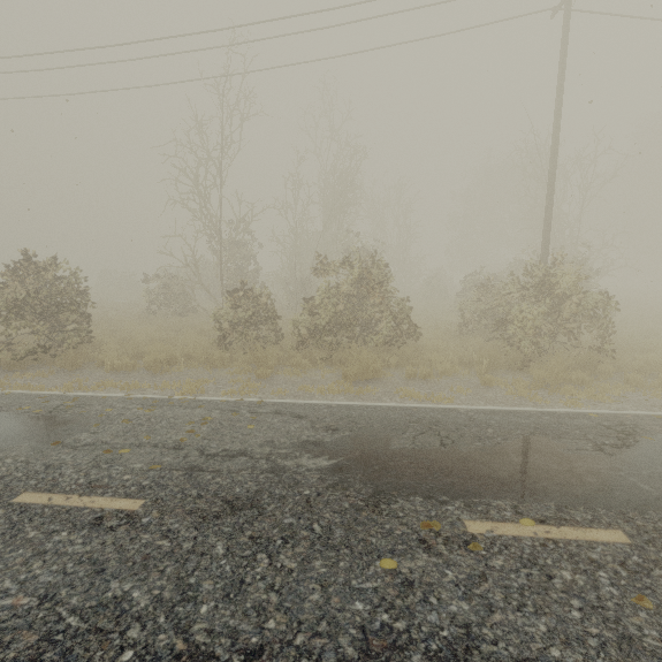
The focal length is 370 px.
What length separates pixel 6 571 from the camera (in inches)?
125

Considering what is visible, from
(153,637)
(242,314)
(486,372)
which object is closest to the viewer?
(153,637)

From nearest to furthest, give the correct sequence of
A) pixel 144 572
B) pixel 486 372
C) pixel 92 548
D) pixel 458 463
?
pixel 144 572, pixel 92 548, pixel 458 463, pixel 486 372

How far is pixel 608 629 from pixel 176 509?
3929 mm

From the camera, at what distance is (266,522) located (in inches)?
148

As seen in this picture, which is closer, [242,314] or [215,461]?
[215,461]

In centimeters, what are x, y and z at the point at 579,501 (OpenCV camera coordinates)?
(277, 191, 407)

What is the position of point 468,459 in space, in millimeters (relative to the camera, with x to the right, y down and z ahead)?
(1865, 1770, 4983)

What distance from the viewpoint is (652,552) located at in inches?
131

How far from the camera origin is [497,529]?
3.64 meters

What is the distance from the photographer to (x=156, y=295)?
1938 cm

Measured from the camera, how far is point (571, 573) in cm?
311

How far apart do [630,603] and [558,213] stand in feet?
88.5

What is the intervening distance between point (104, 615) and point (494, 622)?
2.94m

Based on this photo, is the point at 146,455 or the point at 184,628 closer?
the point at 184,628

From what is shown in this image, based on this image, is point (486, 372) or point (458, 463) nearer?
point (458, 463)

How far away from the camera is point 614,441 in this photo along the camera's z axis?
18.2ft

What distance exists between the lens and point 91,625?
2.69 meters

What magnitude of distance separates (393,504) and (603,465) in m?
3.03

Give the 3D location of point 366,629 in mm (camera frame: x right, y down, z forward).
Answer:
(259, 2183, 2646)

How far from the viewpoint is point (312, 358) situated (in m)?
11.3
